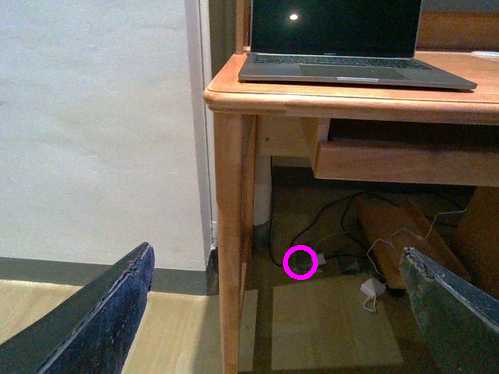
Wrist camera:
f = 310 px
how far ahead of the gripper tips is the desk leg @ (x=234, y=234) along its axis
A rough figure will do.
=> Approx. 31 centimetres
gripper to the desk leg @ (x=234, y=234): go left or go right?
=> Left
